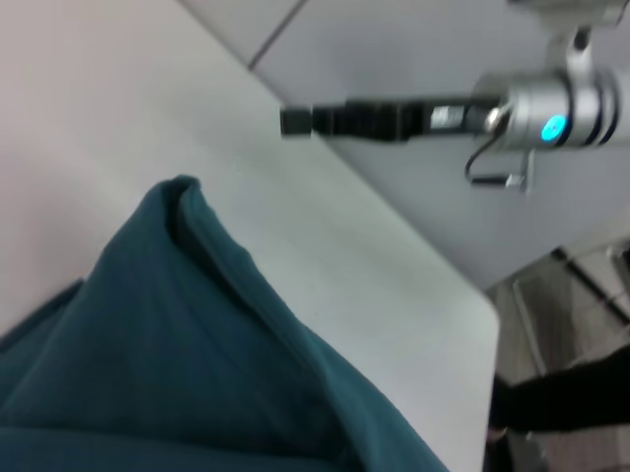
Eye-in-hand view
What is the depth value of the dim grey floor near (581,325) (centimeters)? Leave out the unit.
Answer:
281
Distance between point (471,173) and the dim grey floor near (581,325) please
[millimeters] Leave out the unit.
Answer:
2480
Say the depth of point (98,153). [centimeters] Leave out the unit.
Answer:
45
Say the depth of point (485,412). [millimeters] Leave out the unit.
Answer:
569
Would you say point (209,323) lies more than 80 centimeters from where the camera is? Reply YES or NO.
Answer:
NO.
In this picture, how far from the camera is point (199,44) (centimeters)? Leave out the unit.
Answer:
62
